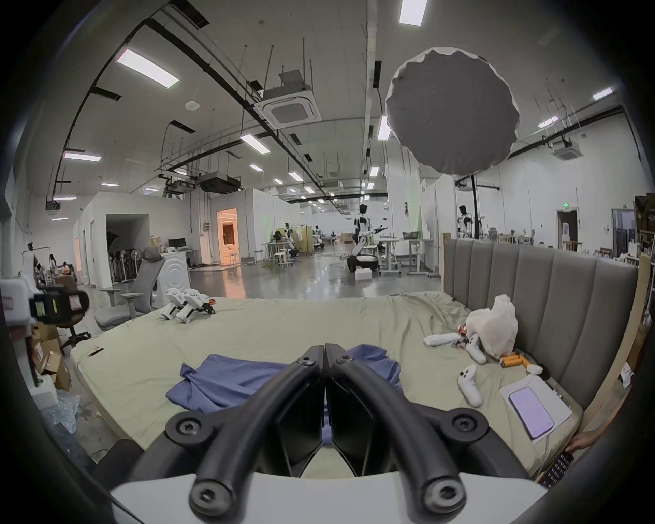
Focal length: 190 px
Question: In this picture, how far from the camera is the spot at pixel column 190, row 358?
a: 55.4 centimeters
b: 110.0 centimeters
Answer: a

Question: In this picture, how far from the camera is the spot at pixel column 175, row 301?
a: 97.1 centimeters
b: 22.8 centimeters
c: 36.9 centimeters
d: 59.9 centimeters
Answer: a

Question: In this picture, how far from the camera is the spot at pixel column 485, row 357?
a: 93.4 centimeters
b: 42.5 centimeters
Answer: b

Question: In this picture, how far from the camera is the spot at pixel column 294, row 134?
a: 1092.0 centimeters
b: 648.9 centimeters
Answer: b

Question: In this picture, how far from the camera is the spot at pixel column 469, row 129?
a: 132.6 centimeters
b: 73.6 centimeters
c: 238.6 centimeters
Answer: b

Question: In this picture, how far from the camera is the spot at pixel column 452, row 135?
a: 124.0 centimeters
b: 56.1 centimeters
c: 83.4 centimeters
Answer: c

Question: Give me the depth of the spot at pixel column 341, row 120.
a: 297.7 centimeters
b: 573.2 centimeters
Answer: b

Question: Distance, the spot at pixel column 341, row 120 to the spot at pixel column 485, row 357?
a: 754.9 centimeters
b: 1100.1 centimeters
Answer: a

